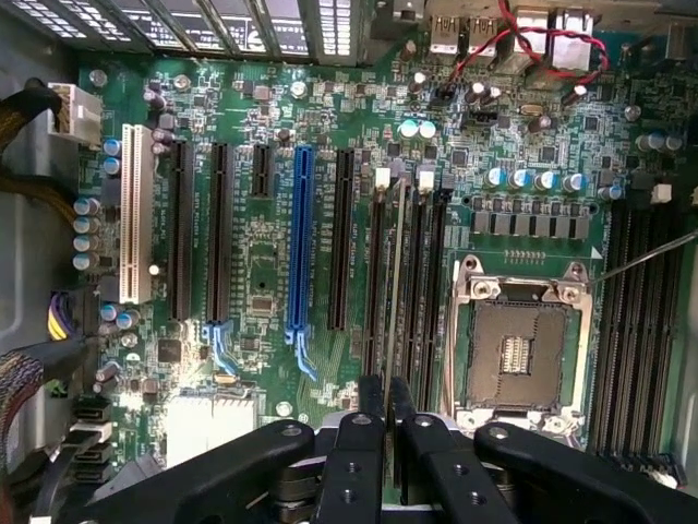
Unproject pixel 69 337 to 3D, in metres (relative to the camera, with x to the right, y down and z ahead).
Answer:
(-0.110, 0.028, 0.167)

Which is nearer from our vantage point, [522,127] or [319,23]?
[319,23]

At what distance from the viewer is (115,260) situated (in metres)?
0.22

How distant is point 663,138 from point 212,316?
9.46 inches

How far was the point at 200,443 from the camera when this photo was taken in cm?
22.0

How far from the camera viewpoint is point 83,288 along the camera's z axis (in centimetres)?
20.4

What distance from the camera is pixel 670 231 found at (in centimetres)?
21.9

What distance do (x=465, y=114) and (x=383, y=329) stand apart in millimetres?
115

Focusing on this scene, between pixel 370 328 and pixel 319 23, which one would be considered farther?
pixel 370 328

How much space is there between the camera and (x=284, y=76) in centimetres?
21.2

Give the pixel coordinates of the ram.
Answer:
[397,246]

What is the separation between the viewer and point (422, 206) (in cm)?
21.5

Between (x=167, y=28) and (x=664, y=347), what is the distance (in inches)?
11.36

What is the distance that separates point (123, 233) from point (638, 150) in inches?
10.24

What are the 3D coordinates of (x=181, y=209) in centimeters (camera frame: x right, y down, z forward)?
(-8.1, -2.8, 20.7)

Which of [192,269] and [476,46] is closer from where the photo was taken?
[476,46]

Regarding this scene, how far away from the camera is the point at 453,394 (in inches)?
8.68

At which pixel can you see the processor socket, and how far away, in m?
(518, 349), 0.225 m

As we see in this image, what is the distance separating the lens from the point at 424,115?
215mm
